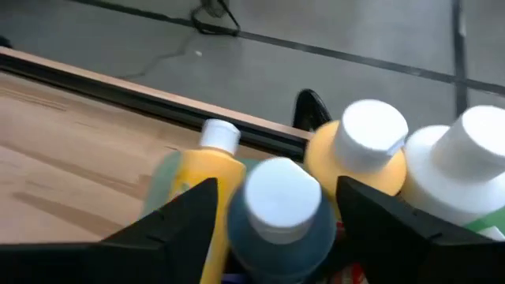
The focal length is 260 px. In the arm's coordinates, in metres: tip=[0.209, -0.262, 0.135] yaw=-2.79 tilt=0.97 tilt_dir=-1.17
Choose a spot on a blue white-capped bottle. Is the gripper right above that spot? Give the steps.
Blue white-capped bottle: pixel (280, 213)
Spot straight below the gripper: (282, 185)
Gap right in the image ≈ -0.002 m
Gap up in the image ≈ -0.017 m
Image right, in the arm's axes = (cos(yaw), sin(yaw)) = (cos(-2.79), sin(-2.79)) = (-0.939, -0.344)
Image up, in the arm's axes = (-sin(yaw), cos(yaw)) = (0.344, -0.939)
Move = gap right * image right + gap up * image up = -0.002 * (-0.939, -0.344) + (-0.017) * (0.344, -0.939) = (-0.004, 0.017) m
Goal = tip + move = (0.209, -0.262) + (-0.004, 0.017) = (0.205, -0.245) m
Length of the move = sqrt((-0.004)^2 + 0.017^2) = 0.017 m
Lined up (within 0.02 m)? 0.017 < 0.02, so yes
